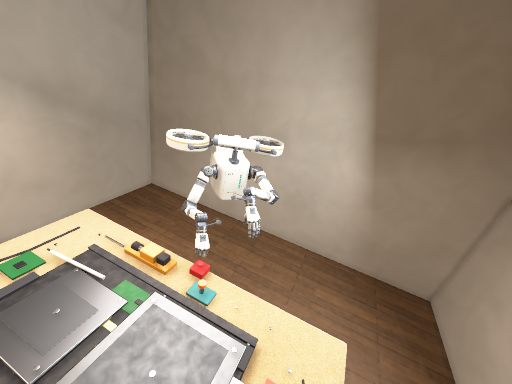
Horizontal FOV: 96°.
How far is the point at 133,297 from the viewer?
110.5cm

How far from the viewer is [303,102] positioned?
7.588 feet

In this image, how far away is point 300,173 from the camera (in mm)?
2592

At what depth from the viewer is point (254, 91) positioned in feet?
8.123

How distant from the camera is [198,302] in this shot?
3.901 ft

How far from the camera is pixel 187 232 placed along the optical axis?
2.781 m

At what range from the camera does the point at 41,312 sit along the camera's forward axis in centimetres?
95.6

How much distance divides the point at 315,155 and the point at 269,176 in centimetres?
60.5

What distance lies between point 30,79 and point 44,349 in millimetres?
2217

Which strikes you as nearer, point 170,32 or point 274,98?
point 274,98

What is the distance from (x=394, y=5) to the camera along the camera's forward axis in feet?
5.872

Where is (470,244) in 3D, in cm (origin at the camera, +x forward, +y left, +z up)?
(215.6, -202.1, -49.5)

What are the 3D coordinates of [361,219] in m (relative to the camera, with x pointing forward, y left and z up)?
(2.494, -1.150, -0.300)

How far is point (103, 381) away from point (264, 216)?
2327 mm

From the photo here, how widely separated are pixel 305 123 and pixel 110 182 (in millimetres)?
2562

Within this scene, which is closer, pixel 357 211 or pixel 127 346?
pixel 127 346

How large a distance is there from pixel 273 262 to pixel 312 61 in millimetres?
2103

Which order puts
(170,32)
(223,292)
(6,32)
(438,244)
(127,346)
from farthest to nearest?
(170,32)
(438,244)
(6,32)
(223,292)
(127,346)

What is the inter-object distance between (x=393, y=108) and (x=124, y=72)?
2.899 m

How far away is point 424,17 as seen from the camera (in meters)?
1.746

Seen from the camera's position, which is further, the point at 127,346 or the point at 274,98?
the point at 274,98

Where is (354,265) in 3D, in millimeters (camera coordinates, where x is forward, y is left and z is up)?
(2724, -1173, -875)

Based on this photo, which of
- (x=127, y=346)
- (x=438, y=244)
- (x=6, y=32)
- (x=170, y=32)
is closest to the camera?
(x=127, y=346)
